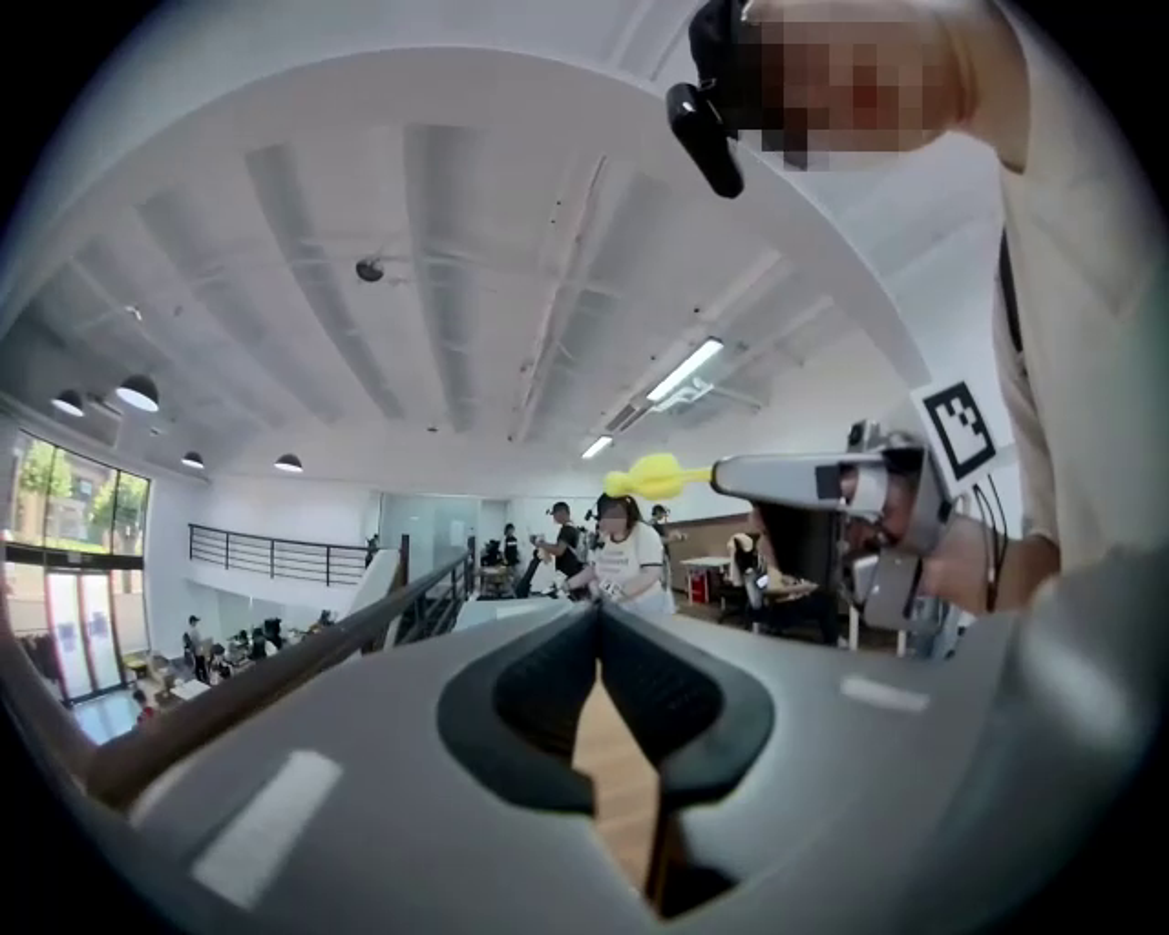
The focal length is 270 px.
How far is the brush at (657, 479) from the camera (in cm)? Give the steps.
Physical span ~ 3.4 cm
Edges: (657, 453), (657, 501)
Span in the image = 501 - 453 = 48 px
Depth = focal length * physical span / span in the image = 270 * 3.4 / 48 = 19.1 cm
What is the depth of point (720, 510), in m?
4.33
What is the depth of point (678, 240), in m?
1.92
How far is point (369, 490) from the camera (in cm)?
503.6
